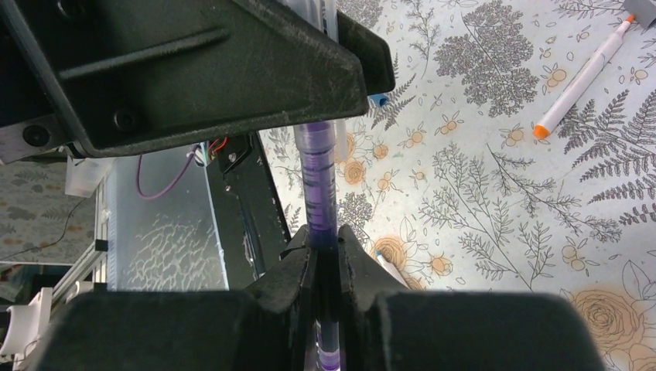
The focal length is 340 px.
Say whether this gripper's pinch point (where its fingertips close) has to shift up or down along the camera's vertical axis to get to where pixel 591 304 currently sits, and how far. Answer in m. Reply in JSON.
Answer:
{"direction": "down", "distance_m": 0.063}

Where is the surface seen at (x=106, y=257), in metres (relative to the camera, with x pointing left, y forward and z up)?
(0.515, 0.760, -0.157)

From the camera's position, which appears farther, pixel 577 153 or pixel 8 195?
pixel 8 195

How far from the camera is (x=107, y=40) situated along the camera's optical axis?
92mm

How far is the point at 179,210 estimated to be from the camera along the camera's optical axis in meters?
0.61

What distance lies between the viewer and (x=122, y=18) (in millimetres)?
86

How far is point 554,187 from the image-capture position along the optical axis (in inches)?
10.45

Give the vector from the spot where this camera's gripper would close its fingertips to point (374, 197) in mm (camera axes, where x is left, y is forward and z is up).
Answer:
(-48, 217, 9)

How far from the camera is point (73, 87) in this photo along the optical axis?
3.50 inches

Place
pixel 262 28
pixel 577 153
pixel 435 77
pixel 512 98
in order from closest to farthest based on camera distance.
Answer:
pixel 262 28 < pixel 577 153 < pixel 512 98 < pixel 435 77

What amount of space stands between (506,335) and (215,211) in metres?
0.54

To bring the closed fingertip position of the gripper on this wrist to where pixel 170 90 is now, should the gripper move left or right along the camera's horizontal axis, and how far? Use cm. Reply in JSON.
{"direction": "left", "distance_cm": 4.3}

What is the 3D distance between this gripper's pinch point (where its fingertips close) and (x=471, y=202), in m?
0.20

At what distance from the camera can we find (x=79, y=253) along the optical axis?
1.97 metres

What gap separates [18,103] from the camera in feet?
0.30

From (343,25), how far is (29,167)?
8.946 ft

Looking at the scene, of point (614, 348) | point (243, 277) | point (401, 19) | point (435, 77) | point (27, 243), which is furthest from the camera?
point (27, 243)

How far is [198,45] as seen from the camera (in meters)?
0.08

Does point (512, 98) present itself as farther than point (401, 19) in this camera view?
No

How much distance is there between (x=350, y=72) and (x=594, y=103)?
285 mm

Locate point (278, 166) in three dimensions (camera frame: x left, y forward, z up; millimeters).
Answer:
(75, 476, 32)

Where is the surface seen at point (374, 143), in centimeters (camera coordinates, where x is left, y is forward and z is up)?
(-5.0, 38.3, 5.3)

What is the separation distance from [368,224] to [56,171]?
2.57 metres

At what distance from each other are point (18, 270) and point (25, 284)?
324 mm

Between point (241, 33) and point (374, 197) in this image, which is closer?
point (241, 33)

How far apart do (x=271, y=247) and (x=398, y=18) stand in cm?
33.2

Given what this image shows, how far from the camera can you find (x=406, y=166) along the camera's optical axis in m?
0.35
